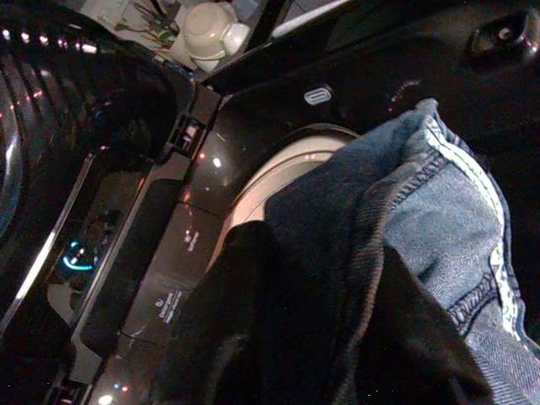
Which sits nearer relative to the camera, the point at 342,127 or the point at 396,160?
the point at 396,160

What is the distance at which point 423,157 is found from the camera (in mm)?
111

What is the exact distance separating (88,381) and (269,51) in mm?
477

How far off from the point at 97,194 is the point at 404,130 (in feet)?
1.444

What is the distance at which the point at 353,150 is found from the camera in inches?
5.03

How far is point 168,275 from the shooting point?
19.08 inches

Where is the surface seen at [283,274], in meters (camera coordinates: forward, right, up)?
(0.090, 0.003, -0.019)

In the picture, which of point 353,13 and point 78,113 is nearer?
point 353,13

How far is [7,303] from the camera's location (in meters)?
0.412

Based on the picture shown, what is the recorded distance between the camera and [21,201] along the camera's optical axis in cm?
40.2

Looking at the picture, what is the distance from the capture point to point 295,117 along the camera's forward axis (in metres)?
0.465

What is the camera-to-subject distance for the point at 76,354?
43.4cm

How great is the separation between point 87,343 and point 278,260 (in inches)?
17.15

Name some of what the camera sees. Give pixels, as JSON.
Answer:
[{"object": "white teapot", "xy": [211, 34]}]

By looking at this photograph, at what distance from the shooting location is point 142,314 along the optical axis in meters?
0.462

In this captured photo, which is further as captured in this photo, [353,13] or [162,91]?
[162,91]

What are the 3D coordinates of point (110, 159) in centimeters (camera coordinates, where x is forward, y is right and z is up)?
(46.4, -22.0, 6.0)
